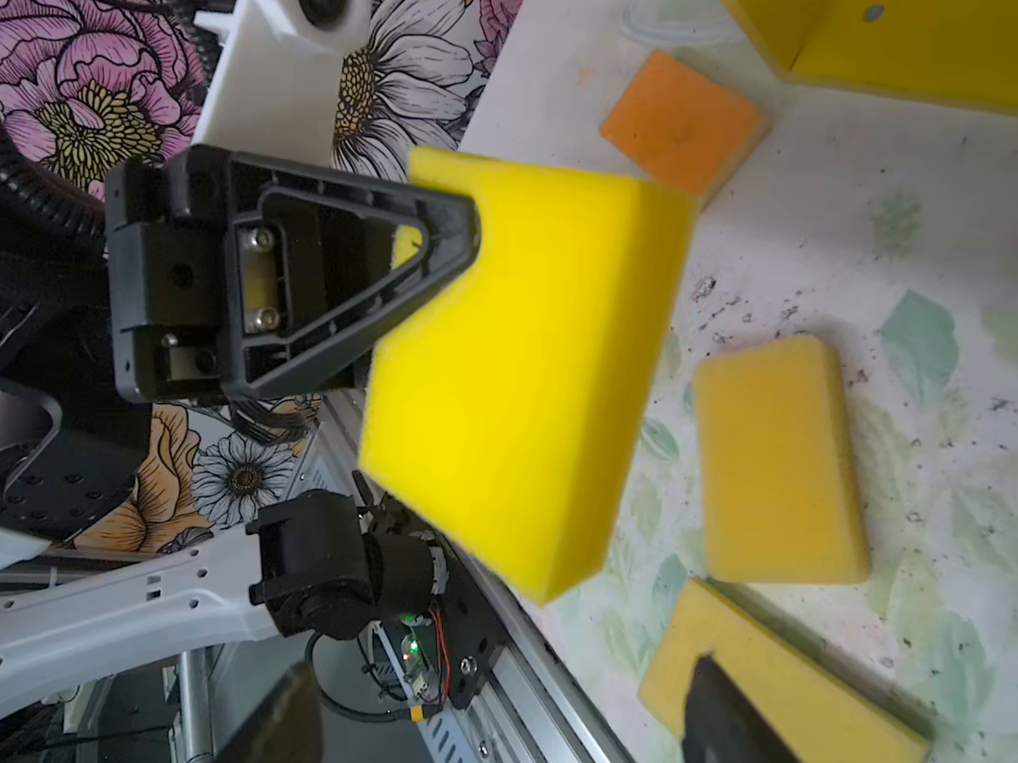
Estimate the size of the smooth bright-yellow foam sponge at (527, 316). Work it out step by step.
Physical size ≈ 8.7 cm
Endpoints: (482, 561), (556, 168)
Size in the image = √((556 − 482)² + (561 − 168)²) = 400 px
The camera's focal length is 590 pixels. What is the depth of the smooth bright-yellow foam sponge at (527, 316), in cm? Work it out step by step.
Distance = focal length × physical size ÷ size in the image = 590 × 8.7 ÷ 400 = 12.8 cm
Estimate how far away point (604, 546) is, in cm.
13.7
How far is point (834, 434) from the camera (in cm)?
27.9
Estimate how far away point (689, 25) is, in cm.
44.1
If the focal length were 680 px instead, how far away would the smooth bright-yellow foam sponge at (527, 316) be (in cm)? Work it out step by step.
Distance = focal length × physical size ÷ size in the image = 680 × 8.7 ÷ 400 = 14.8 cm
